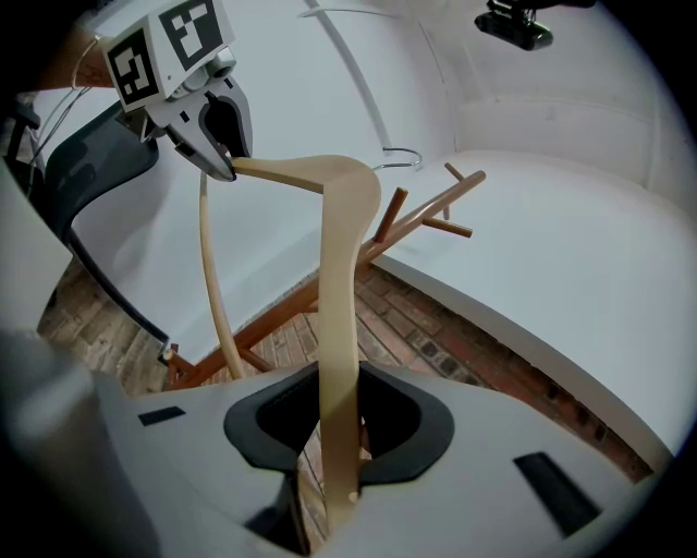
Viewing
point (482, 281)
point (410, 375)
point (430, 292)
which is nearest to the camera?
point (410, 375)

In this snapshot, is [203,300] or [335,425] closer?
[335,425]

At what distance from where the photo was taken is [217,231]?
0.658m

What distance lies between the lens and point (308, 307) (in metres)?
0.248

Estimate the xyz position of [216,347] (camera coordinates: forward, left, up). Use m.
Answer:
(0.800, 0.812, -0.421)

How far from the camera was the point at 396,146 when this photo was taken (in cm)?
89.6

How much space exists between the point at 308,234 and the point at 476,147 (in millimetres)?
1646

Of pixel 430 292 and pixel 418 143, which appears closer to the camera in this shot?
pixel 430 292

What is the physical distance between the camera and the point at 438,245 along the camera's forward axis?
1.439 feet

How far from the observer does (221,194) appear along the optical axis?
0.613 meters

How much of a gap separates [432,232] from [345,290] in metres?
0.498

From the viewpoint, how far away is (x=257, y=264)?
792mm

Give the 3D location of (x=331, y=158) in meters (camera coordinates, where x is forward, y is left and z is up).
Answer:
(0.133, 0.016, 0.112)

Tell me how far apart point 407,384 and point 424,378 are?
0.011m

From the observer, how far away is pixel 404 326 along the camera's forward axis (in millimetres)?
457

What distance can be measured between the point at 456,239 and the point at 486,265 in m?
0.135

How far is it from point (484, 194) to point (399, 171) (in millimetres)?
638

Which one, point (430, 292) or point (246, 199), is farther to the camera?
point (246, 199)

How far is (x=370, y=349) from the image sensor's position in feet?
1.491

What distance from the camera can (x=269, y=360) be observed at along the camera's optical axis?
575mm

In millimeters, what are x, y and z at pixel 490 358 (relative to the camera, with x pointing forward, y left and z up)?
(287, -325, -183)

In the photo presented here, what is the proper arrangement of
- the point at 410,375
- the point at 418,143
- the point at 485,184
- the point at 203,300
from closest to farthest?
the point at 410,375
the point at 485,184
the point at 203,300
the point at 418,143

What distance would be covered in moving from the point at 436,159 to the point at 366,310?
132.4cm
